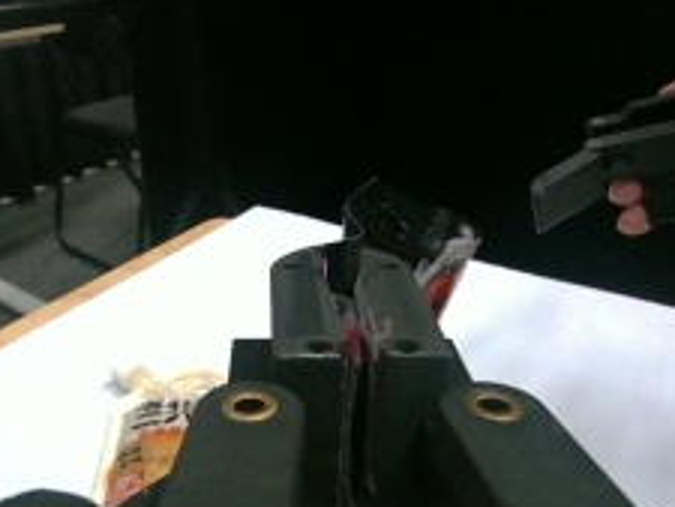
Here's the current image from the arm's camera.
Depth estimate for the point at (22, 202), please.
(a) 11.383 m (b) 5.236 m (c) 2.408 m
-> (c)
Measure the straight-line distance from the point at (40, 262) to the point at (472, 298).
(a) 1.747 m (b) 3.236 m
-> (a)
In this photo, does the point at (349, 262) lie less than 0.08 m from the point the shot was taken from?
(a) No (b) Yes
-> (a)
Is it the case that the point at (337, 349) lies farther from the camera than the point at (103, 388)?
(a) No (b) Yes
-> (a)
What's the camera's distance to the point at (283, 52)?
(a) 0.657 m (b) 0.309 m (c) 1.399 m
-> (c)
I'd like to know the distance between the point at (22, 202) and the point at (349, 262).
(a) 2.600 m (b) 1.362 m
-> (a)
